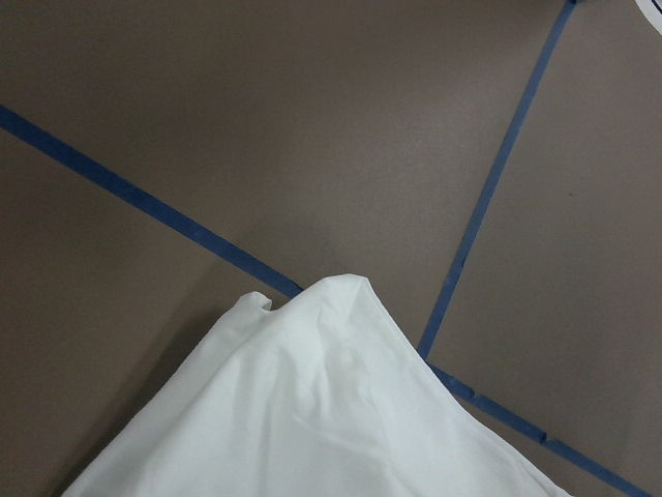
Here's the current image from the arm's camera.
<question>Compare the depth of point 421,419 and point 583,466. Which is farther?</question>
<answer>point 583,466</answer>
<question>distance from point 42,144 to point 152,196 in cm? Just the number.</question>
<answer>5.8</answer>
<question>depth of point 42,144
(in cm) Just the number.</question>
<answer>24.7</answer>
